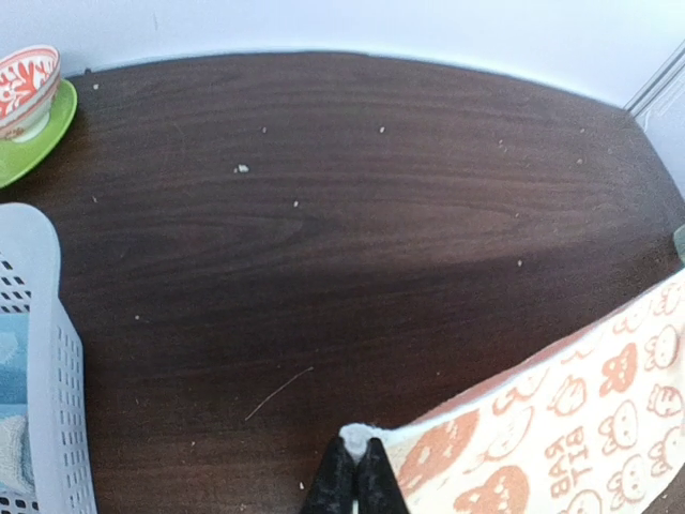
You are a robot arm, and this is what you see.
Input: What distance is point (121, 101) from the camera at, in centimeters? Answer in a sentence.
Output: From the lens, point (121, 101) is about 28.2 cm away.
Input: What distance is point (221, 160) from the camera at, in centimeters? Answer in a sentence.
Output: From the lens, point (221, 160) is about 27.6 cm away.
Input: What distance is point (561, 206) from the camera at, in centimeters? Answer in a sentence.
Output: From the lens, point (561, 206) is about 34.8 cm away.
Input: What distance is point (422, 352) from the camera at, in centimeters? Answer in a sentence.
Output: From the lens, point (422, 352) is about 24.6 cm away.
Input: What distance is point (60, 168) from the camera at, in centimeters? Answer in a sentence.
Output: From the lens, point (60, 168) is about 23.9 cm away.
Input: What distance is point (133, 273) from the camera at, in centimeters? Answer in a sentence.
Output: From the lens, point (133, 273) is about 22.2 cm away.
